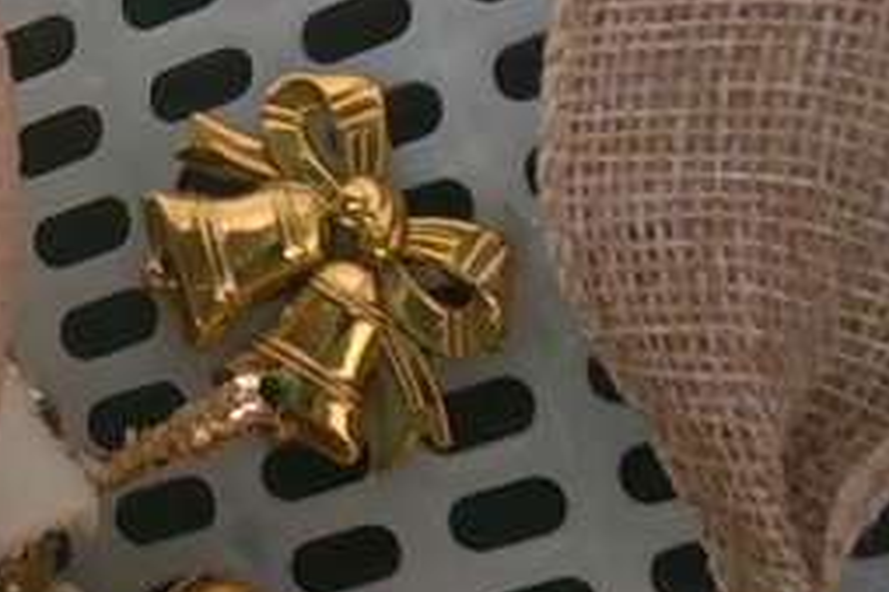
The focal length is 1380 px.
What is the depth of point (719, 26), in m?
0.104
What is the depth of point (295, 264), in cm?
12.5
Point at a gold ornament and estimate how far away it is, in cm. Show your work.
Location: (393, 288)
Opposite edges: (203, 117), (443, 404)
Size in pixels = √((443 - 203)² + (404 - 117)²) = 374 px
True size ≈ 3.5 cm
Depth = focal length × true size / size in pixels = 1380 × 3.5 / 374 = 12.9 cm
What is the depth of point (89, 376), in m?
0.135
